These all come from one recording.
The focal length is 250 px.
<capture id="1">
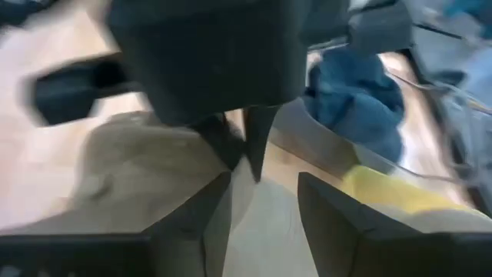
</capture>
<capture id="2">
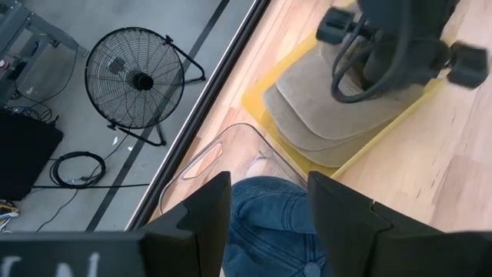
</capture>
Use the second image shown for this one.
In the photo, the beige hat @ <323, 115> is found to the right of the gripper.
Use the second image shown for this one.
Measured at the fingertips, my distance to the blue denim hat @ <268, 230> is 0.201 metres.
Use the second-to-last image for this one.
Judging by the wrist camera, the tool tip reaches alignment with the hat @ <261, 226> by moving down.
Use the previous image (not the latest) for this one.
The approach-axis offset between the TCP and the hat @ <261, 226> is 0.142 metres.
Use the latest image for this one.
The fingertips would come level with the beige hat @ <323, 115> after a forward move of 0.218 metres.
